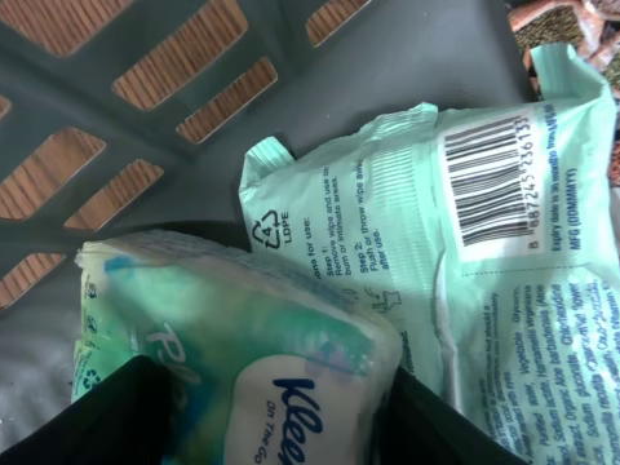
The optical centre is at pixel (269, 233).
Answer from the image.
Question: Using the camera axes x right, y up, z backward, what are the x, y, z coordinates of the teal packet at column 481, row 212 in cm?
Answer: 3.7, 0.4, -7.4

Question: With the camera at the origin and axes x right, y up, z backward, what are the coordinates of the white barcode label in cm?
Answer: 3.9, 1.2, -7.2

